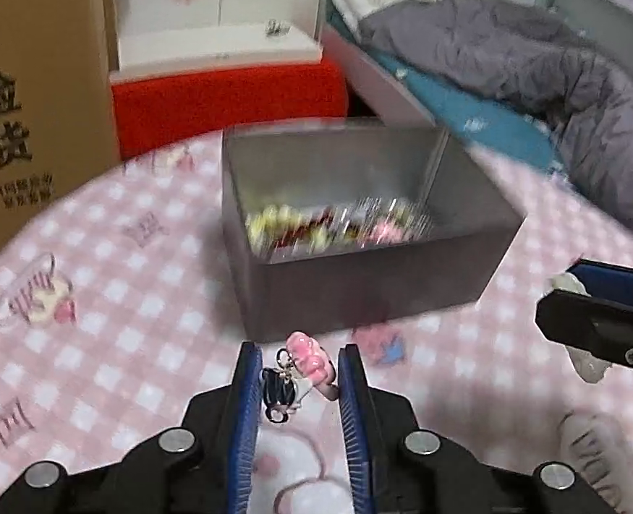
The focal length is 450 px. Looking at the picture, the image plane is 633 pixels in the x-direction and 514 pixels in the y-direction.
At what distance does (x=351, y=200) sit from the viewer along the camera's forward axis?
0.970ft

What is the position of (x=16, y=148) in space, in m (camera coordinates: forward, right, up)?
(0.754, -0.620, 0.224)

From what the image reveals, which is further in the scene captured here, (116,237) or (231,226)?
(116,237)

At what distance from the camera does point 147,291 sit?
0.234 metres

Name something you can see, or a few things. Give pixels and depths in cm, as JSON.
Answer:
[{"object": "small charm", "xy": [301, 379], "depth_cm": 12.2}, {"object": "grey metal box", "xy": [370, 228], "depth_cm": 28.2}]

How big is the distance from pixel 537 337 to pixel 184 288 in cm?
21.1

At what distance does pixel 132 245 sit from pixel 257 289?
0.362 ft

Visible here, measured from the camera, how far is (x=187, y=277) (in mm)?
244

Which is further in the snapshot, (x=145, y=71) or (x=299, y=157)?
(x=145, y=71)

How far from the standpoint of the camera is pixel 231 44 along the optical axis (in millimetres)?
1270

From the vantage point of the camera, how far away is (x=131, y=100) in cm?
112.5

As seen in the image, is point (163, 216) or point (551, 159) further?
point (551, 159)

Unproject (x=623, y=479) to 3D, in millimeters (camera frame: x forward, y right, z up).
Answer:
(182, 173, -125)

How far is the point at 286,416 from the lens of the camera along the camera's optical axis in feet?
0.407

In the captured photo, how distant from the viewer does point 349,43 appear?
1.360m

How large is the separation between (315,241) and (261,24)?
141.8 centimetres

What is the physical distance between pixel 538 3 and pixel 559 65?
3.831 ft

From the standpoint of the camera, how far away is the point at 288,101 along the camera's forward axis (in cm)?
135.3
